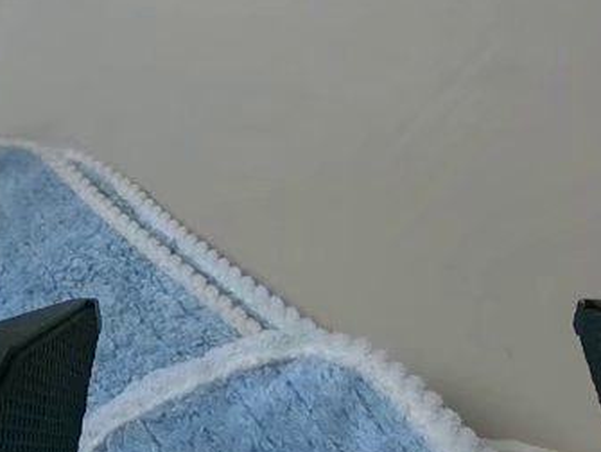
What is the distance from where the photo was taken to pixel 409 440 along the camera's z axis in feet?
0.479

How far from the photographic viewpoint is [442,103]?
266mm

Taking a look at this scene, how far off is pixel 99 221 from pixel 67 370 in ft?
0.589

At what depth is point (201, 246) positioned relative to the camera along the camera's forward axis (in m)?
0.240

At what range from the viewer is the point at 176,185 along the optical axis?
272 mm

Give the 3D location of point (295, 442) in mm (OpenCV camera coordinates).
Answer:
(-1, 49, 159)

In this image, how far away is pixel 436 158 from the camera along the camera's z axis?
24.4 cm

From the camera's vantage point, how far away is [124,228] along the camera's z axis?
25.5 cm

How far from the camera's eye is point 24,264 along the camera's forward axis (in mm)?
251

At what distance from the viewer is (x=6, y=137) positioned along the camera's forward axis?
1.110 ft

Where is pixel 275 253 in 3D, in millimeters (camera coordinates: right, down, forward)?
(-8, 9, 230)

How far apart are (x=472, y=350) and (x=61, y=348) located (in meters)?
0.120

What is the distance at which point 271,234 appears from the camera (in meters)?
0.238

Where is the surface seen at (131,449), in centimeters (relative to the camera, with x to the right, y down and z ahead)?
(-4.1, 5.4, 16.9)

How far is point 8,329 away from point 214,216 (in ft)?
0.559
